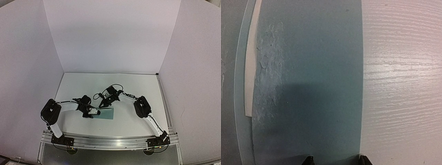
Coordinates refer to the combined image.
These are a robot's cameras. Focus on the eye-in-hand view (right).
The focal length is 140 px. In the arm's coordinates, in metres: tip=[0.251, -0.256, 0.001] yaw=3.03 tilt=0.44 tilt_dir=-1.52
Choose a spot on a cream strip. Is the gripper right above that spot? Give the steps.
Cream strip: pixel (250, 67)
Where the gripper would land: (337, 162)
Offset right in the image: about -0.068 m
Offset up in the image: about 0.073 m
Image right, in the arm's axes = (cos(yaw), sin(yaw)) = (cos(3.03), sin(3.03)) = (-0.994, 0.111)
Image up, in the arm's axes = (-sin(yaw), cos(yaw)) = (-0.111, -0.994)
Move = offset right * image right + offset up * image up = -0.068 * (-0.994, 0.111) + 0.073 * (-0.111, -0.994) = (0.059, -0.080) m
Target = tip + move = (0.251, -0.256) + (0.059, -0.080) = (0.310, -0.336) m
Length of the move = sqrt(0.059^2 + (-0.080)^2) = 0.099 m
Lined up (within 0.02 m)? 0.099 >= 0.02, so no
